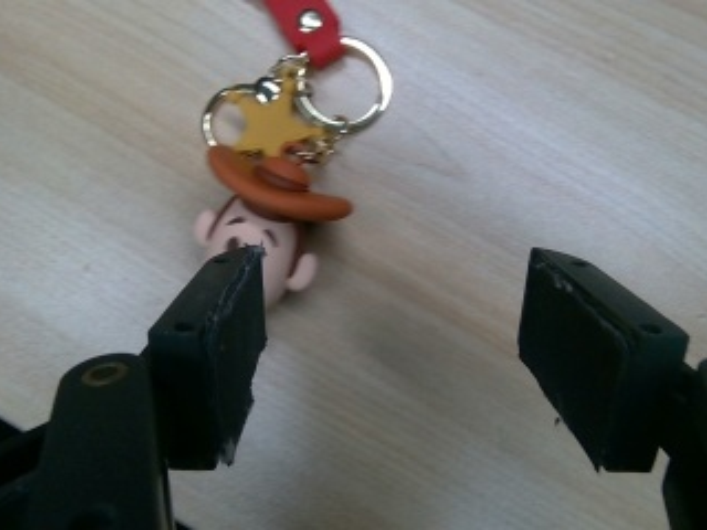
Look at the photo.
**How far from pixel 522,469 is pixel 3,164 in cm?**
18.7

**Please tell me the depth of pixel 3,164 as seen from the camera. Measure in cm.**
15.1

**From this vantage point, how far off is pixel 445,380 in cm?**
14.6

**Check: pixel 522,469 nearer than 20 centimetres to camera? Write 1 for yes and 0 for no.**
1

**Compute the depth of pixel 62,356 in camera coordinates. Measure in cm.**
14.7

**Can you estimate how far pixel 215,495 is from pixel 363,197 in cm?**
10.1

